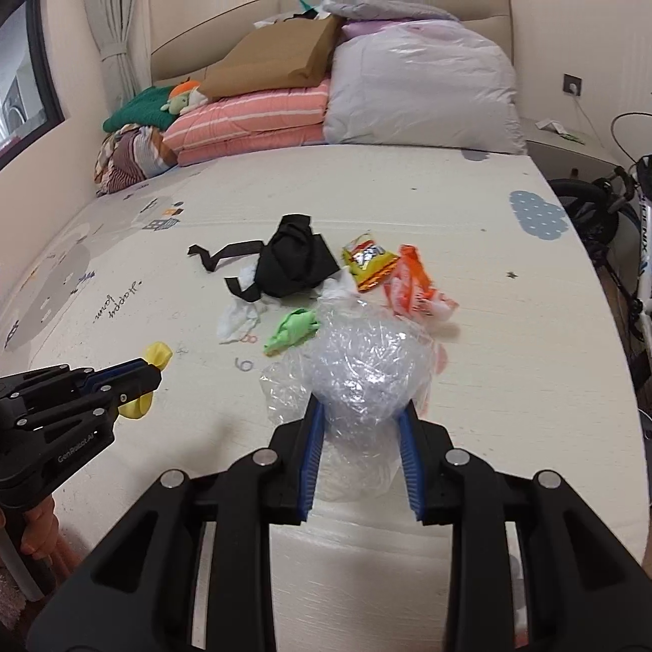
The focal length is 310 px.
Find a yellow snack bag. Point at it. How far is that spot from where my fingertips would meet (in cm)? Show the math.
Where the fingertips would meet: pixel (362, 407), depth ≈ 12.9 cm
Yellow snack bag: pixel (369, 263), depth ≈ 36.9 cm
Ahead = object depth − fingertip depth = 36.9 − 12.9 = 24.0 cm
Right of the fingertips ≈ 1.1 cm
Down from the fingertips ≈ -10.8 cm
Distance = √(ahead² + right² + down²) = √(24.0² + 1.1² + (-10.8)²) = 26.3 cm
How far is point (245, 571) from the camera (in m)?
0.04
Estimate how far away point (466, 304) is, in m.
0.34
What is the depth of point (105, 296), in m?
0.42
